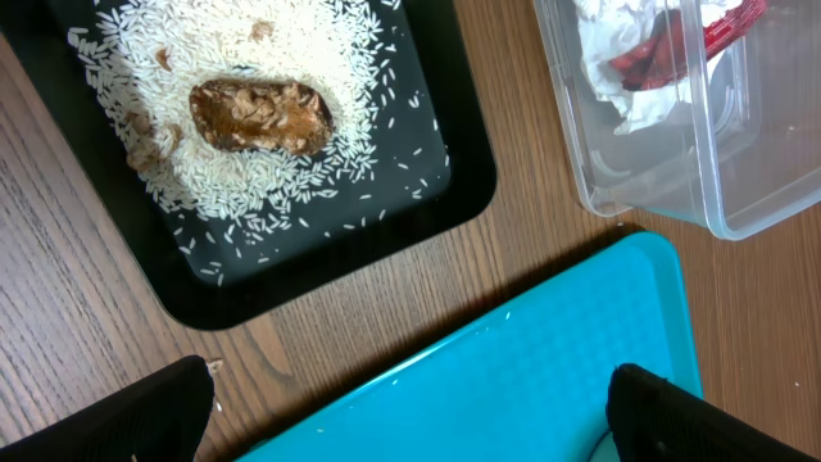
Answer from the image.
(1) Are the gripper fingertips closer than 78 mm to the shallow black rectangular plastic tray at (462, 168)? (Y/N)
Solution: N
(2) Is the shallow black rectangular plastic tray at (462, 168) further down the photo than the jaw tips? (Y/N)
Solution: N
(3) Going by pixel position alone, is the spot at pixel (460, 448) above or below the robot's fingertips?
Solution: below
